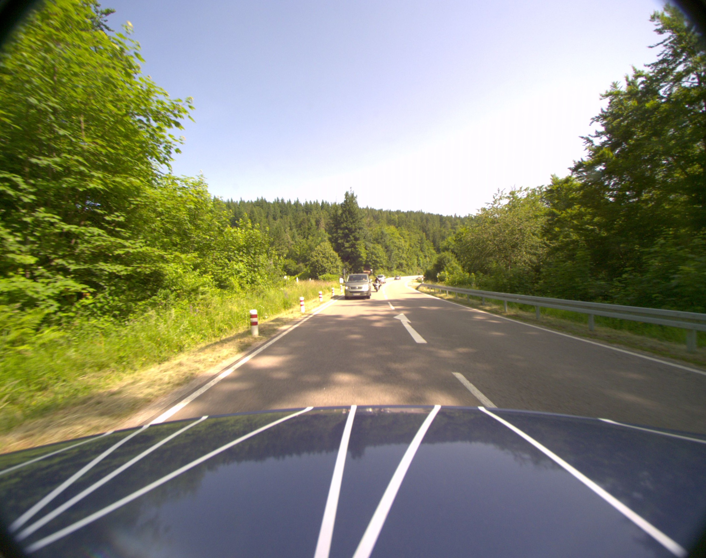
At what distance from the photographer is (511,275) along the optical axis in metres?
15.2

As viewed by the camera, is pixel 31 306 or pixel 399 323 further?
pixel 399 323

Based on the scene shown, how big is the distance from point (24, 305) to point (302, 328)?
600 centimetres

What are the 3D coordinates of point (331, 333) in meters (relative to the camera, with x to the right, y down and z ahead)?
(-0.73, 1.62, 7.76)

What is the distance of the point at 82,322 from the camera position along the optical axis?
5.37m

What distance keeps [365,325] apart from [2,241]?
8.21 meters

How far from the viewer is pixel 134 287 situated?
6973 millimetres

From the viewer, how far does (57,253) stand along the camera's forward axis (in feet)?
16.4

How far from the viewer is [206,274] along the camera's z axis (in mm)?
12224

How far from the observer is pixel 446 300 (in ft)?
55.8

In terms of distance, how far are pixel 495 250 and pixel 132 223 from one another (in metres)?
35.4

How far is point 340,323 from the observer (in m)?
9.32

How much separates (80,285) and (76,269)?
350 millimetres

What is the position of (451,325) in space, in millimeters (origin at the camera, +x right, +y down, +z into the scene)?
(3300, 1483, 8445)

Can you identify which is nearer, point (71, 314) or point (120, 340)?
point (71, 314)

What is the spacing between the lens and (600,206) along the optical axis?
60.2ft

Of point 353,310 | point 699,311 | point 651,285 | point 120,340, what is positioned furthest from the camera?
point 353,310

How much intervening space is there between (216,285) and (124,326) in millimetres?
5112

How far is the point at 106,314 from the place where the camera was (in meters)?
5.76

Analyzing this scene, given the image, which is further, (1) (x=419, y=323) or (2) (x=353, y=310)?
(2) (x=353, y=310)

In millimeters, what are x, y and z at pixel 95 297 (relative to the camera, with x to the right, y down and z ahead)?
(-5798, 357, 5554)

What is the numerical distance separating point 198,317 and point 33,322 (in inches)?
120

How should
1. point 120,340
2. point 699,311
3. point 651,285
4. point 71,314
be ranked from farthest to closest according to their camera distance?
point 651,285 > point 699,311 > point 120,340 > point 71,314
